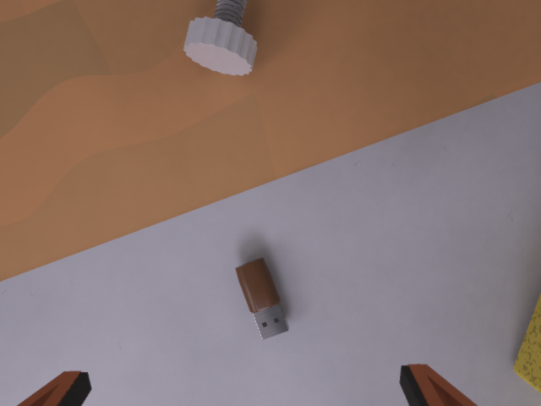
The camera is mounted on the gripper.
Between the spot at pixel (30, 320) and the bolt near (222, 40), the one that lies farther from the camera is the spot at pixel (30, 320).
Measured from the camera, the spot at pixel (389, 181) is 14.4 cm away.
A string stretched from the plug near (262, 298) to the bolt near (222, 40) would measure 10.2 cm.
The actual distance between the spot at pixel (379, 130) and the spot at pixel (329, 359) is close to 10.0 cm.
